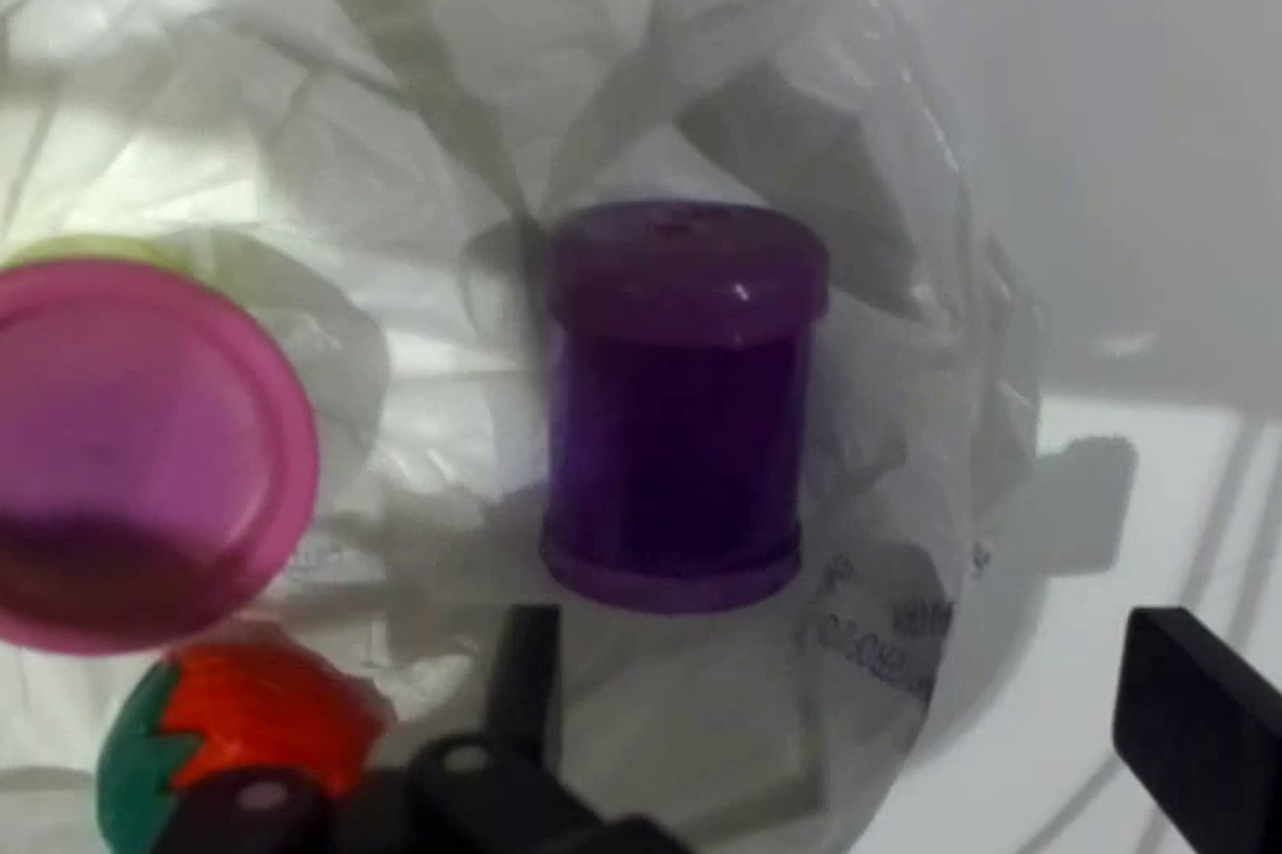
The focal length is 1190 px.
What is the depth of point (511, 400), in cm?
21.1
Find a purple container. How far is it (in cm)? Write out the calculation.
Position in the image: (677, 421)
Edges: (672, 615), (692, 201)
Size in the image = sqrt((692 - 672)^2 + (615 - 201)^2) = 414 px
Physical size: about 6.8 cm
Distance from the camera = focal length * physical size / size in the image = 1190 * 6.8 / 414 = 19.5 cm
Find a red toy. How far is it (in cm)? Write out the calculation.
Position in the image: (271, 697)
Edges: (97, 782), (362, 683)
Size in the image = sqrt((362 - 97)^2 + (782 - 683)^2) = 283 px
Physical size: about 4.7 cm
Distance from the camera = focal length * physical size / size in the image = 1190 * 4.7 / 283 = 19.8 cm
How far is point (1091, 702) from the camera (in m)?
0.303
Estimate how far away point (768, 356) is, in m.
0.183
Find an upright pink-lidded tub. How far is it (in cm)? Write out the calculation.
Position in the image: (94, 457)
Edges: (91, 258), (91, 656)
Size in the image = 656 - 258 = 398 px
Physical size: about 5.0 cm
Distance from the camera = focal length * physical size / size in the image = 1190 * 5.0 / 398 = 14.9 cm
